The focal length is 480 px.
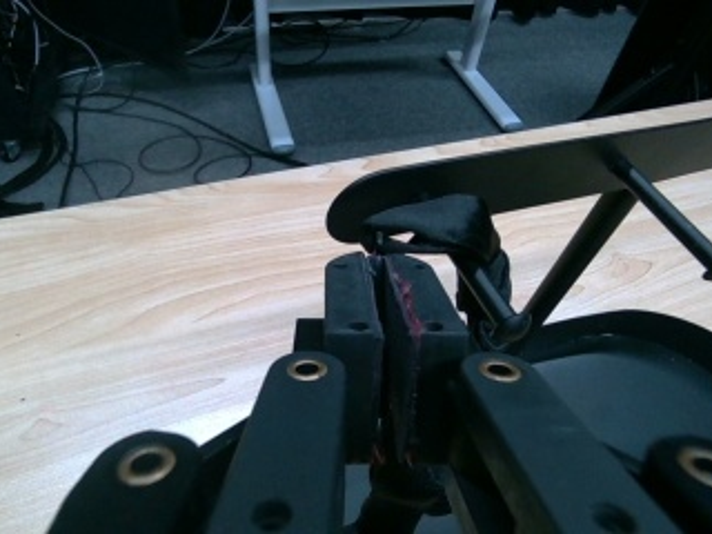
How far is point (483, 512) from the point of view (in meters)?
0.07

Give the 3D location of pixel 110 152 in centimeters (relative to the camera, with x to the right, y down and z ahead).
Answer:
(-70.0, -32.6, 133.0)

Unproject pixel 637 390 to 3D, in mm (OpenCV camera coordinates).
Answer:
(174, 77, 308)

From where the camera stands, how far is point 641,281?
0.37 metres

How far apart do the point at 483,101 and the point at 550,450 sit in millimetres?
1710

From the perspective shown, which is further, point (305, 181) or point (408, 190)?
point (305, 181)

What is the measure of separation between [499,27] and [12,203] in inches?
73.77

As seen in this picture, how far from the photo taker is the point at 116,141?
1.36 meters

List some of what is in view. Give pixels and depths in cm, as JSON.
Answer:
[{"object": "thin black strap", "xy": [446, 223], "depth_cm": 9.8}]

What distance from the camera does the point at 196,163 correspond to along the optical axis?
1334 mm

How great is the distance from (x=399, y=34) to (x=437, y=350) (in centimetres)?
204.6

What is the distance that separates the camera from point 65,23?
1.44 meters

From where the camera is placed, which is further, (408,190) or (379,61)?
(379,61)

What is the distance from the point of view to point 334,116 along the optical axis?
5.000 feet

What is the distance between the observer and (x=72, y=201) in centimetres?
120.1

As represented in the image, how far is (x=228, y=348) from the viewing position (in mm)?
301

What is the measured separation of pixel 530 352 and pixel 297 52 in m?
1.69

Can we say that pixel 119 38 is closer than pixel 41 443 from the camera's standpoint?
No
